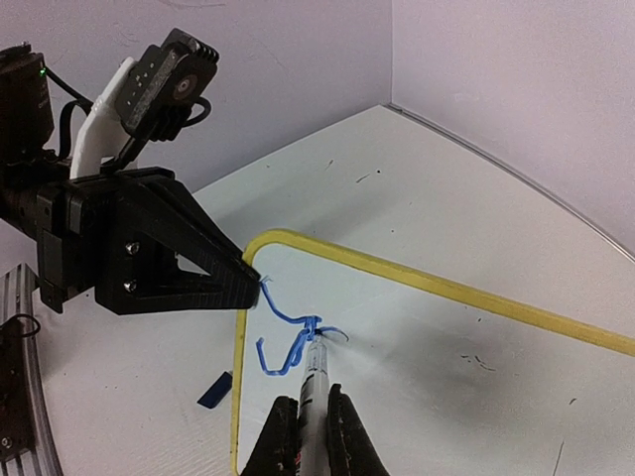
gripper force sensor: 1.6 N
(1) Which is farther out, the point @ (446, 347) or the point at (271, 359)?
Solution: point at (271, 359)
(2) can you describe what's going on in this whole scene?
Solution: a black robot arm reaches in from the left over a pale work surface, and a dark gripper comes up from the bottom edge. between them is a thin, bent blue object, inside an area edged with yellow strips. there's also a small dark blue piece lying on the surface, with plain pale walls behind.
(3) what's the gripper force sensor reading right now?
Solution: 1.6 N
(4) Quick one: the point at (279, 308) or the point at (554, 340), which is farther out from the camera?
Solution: point at (279, 308)
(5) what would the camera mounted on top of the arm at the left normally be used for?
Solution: capturing images or video
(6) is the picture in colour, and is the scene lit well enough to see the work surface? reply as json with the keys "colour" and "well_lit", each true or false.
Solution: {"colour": true, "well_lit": true}
